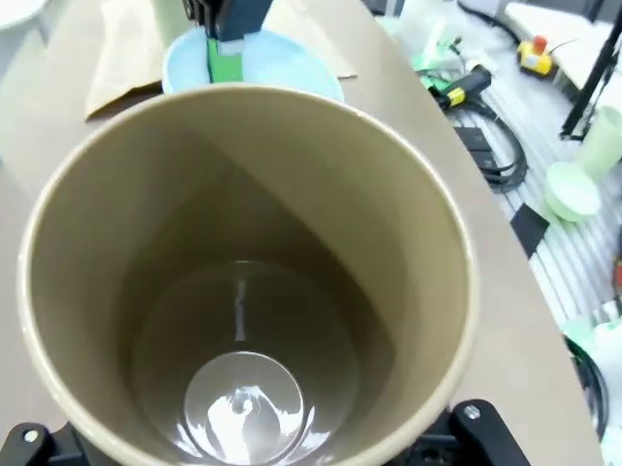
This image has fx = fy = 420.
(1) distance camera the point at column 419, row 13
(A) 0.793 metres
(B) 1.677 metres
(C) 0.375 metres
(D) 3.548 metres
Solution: A
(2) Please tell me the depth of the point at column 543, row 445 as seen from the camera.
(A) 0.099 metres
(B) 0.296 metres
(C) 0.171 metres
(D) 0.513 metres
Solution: B
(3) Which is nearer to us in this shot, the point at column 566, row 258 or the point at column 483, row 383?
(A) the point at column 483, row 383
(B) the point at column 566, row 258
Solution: A
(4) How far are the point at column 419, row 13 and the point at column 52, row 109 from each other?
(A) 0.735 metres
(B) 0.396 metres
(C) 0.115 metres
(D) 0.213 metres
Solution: A
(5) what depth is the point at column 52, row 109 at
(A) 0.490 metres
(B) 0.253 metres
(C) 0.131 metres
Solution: A
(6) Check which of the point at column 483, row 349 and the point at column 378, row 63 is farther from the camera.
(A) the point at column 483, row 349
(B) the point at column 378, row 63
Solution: B
